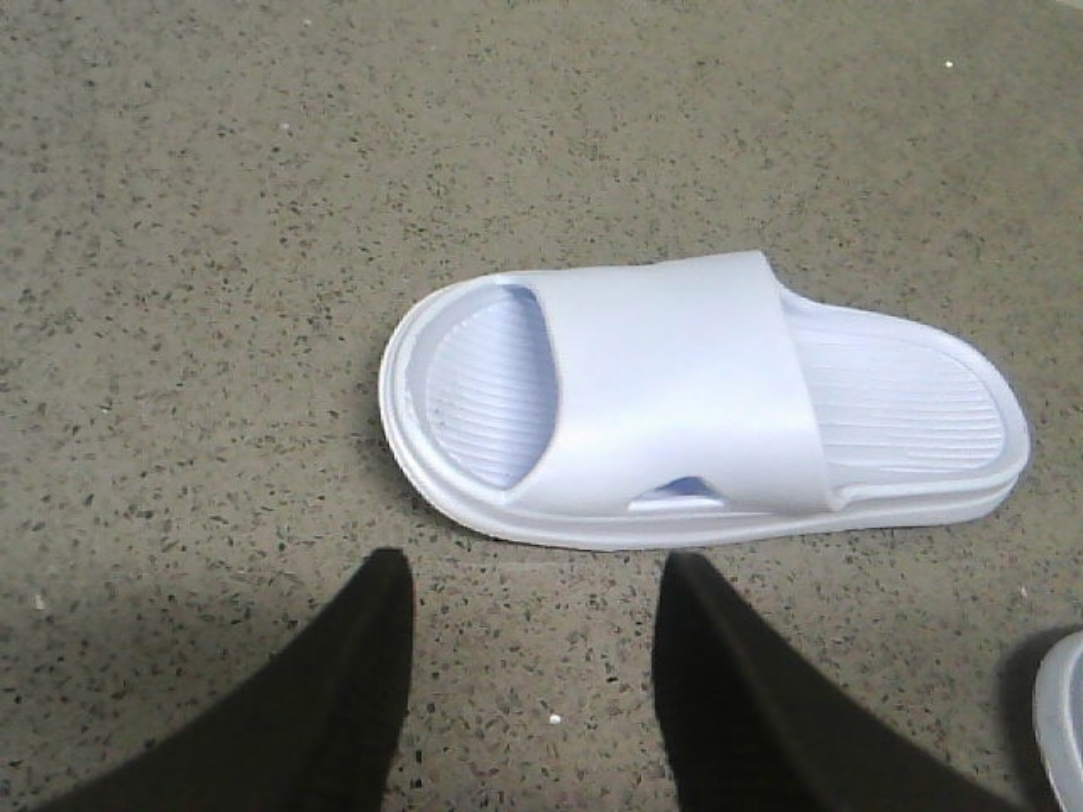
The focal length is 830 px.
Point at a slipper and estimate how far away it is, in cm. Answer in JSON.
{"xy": [667, 405], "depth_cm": 24.2}
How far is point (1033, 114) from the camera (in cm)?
49.2
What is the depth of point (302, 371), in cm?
26.5
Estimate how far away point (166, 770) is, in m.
0.064
